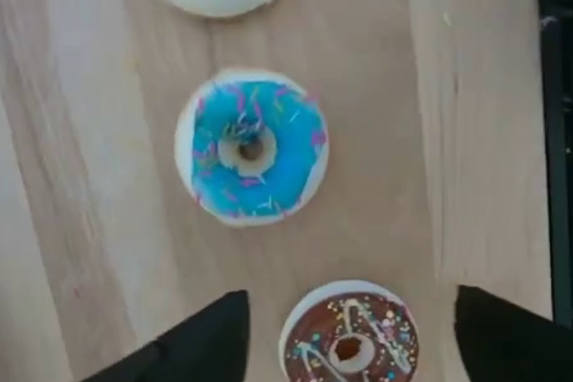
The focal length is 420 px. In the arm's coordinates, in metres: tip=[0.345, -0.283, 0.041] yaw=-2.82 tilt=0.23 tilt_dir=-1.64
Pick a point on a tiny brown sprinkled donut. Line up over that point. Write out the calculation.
Tiny brown sprinkled donut: at (348, 342)
Where the gripper would land: (327, 261)
Error right in the picture ≈ 0.007 m
Error up in the picture ≈ -0.028 m
Picture right, in the arm's axes = (cos(yaw), sin(yaw)) = (cos(-2.82), sin(-2.82)) = (-0.949, -0.316)
Picture up, in the arm's axes = (-sin(yaw), cos(yaw)) = (0.316, -0.949)
Move = error right · picture right + error up · picture up = 0.007 · (-0.949, -0.316) + (-0.028) · (0.316, -0.949) = (-0.015, 0.024) m
Goal = tip + move = (0.345, -0.283) + (-0.015, 0.024) = (0.330, -0.259) m
Distance to move = √((-0.015)² + 0.024²) = 0.028 m
Already lined up (within 0.02 m)? 0.028 ≥ 0.02, so no
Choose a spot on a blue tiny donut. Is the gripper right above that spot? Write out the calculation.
Blue tiny donut: at (251, 129)
Where the gripper would land: (327, 261)
Error right in the picture ≈ -0.026 m
Error up in the picture ≈ 0.046 m
Picture right, in the arm's axes = (cos(yaw), sin(yaw)) = (cos(-2.82), sin(-2.82)) = (-0.949, -0.316)
Picture up, in the arm's axes = (-sin(yaw), cos(yaw)) = (0.316, -0.949)
Move = error right · picture right + error up · picture up = -0.026 · (-0.949, -0.316) + 0.046 · (0.316, -0.949) = (0.039, -0.035) m
Goal = tip + move = (0.345, -0.283) + (0.039, -0.035) = (0.384, -0.318) m
Distance to move = √(0.039² + (-0.035)²) = 0.052 m
Lined up (within 0.02 m)? 0.052 ≥ 0.02, so no
